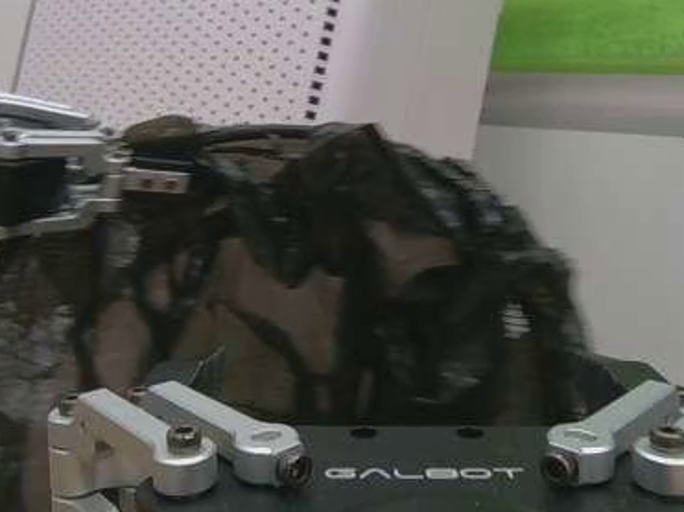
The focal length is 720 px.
- Pixel (325, 50) and pixel (557, 81): distance (centimeters)? Digits only.
= 53.5
- If I'm looking through this camera, how far away is pixel (325, 50) (centimeters)? Digits only.
= 65.1
- Along the viewing direction, how far away is pixel (638, 111) (centimeters)? Digits only.
= 98.3
- Does the gap between the lens and pixel (153, 186) exceed 20 centimetres? Answer yes or no.
= Yes.
- What distance separates pixel (153, 186) from pixel (255, 96) (centimeters)? Digits only.
= 39.7
